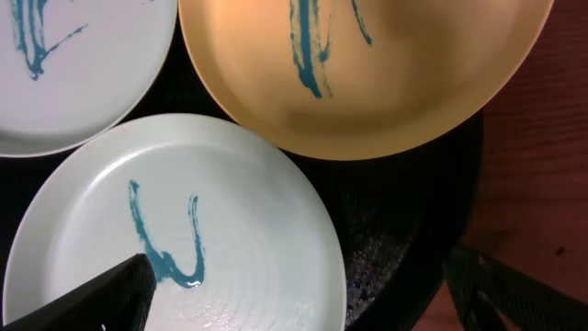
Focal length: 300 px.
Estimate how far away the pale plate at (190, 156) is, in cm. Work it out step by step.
Real size ~ 17.3 cm
Edges: (22, 221), (331, 223)
Size in the image = sqrt((331 - 22)**2 + (223 - 221)**2) = 309 px
Depth = focal length * real size / size in the image = 300 * 17.3 / 309 = 16.8 cm
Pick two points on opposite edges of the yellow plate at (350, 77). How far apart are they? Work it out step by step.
Real size ~ 15.0 cm
Edges: (202, 79), (507, 79)
Size in the image = 507 - 202 = 305 px
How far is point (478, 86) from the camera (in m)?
0.140
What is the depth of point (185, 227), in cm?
17.6
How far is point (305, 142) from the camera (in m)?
0.158
